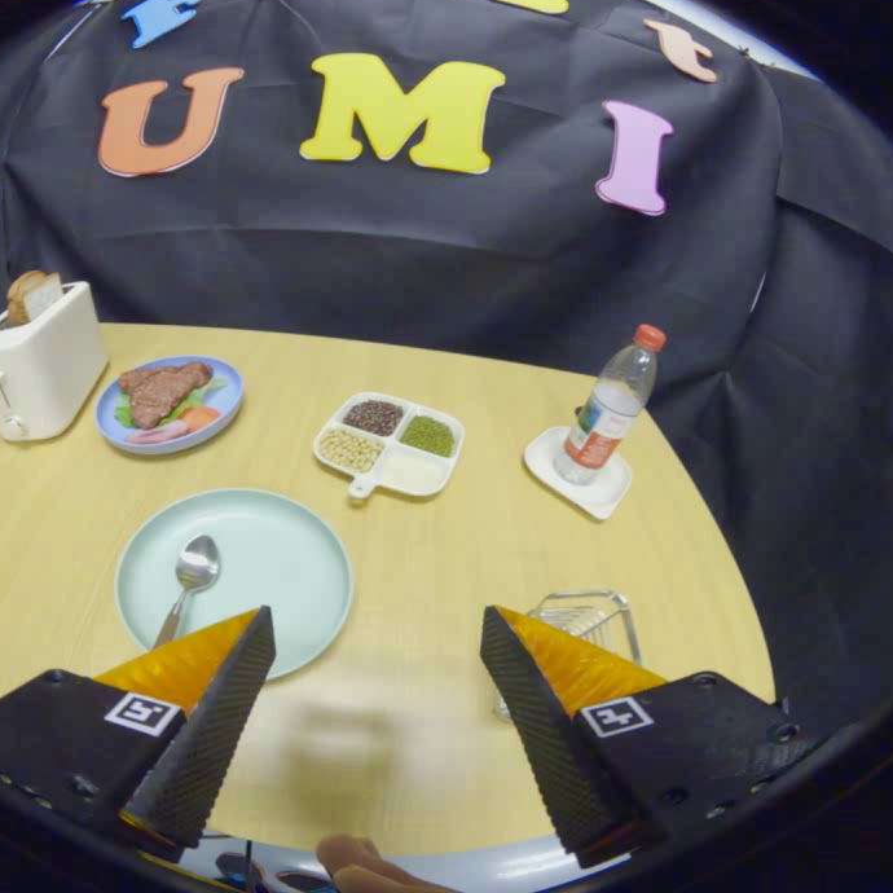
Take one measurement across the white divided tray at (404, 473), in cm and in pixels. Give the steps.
True size ≈ 16.6 cm
Edges: (320, 430), (452, 472)
Size in the image = √((452 − 320)² + (472 − 430)²) = 139 px
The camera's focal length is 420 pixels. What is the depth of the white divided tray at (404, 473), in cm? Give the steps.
Distance from the camera = focal length × true size / size in the image = 420 × 16.6 / 139 = 50.2 cm
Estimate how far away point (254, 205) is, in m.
0.64
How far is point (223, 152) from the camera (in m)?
0.54
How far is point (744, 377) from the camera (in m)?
0.75
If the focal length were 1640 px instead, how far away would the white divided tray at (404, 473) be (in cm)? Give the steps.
Distance from the camera = focal length × true size / size in the image = 1640 × 16.6 / 139 = 195.9 cm
